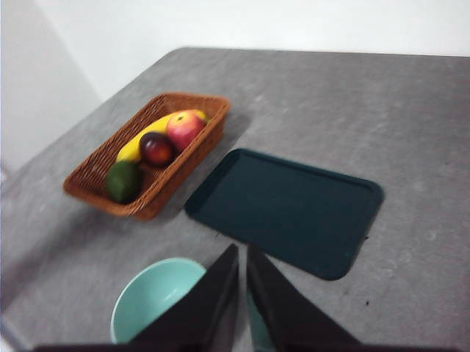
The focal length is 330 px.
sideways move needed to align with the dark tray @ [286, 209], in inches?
Approximately 2.6 inches right.

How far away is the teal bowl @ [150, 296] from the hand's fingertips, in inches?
I estimate 13.0 inches.

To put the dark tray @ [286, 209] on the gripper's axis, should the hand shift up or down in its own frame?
The gripper should go down.

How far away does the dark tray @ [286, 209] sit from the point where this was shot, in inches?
It's about 18.9 inches away.

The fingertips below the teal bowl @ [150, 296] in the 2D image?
No.

